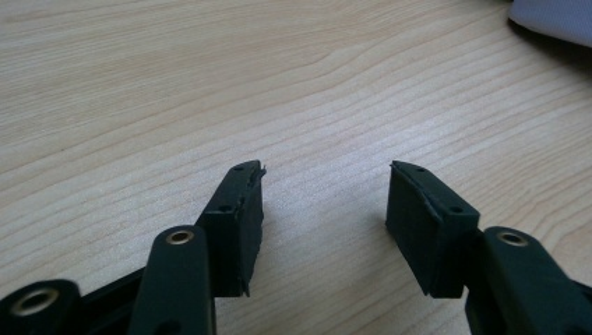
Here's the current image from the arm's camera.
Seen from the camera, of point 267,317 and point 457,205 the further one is point 267,317.
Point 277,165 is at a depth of 12.3 centimeters.
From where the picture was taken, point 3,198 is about 11.4 centimeters away.
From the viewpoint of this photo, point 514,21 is 17.2 centimeters away.
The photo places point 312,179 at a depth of 12.0 centimeters.
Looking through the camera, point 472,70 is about 15.2 centimeters away.
